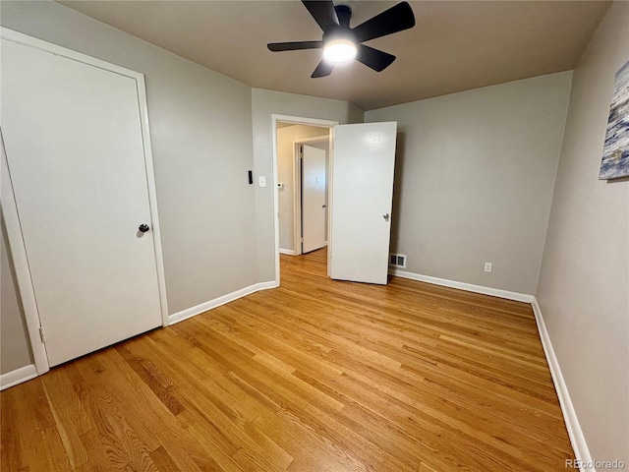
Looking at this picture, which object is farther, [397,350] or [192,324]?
[192,324]

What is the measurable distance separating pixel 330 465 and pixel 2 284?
203 centimetres

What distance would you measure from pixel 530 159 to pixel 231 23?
2897 millimetres

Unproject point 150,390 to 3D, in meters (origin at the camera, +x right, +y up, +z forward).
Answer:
(-0.98, -0.93, 1.49)

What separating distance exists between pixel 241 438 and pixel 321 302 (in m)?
1.54

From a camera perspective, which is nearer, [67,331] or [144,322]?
[67,331]

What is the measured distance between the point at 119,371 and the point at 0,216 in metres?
1.14

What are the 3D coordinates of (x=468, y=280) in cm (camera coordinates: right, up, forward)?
(182, -53, 294)

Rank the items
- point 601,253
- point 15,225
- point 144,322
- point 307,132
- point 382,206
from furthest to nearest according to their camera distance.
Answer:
point 307,132 → point 382,206 → point 144,322 → point 15,225 → point 601,253

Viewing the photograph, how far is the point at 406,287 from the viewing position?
9.96ft

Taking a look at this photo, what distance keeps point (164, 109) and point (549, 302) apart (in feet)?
11.4

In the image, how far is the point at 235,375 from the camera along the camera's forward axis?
1.62m

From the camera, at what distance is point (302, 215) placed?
4449 mm

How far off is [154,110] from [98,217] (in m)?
0.92

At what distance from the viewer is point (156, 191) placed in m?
2.00

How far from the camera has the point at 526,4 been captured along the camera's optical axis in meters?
1.42

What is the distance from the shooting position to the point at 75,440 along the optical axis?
1197mm

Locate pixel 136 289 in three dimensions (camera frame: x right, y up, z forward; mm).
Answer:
(-1417, -425, 1972)

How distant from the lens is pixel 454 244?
2979mm

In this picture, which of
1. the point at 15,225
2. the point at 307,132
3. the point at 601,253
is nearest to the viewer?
the point at 601,253

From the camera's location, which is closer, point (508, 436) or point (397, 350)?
point (508, 436)

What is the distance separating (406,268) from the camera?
3.38m

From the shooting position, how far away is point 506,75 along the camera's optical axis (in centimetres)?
232
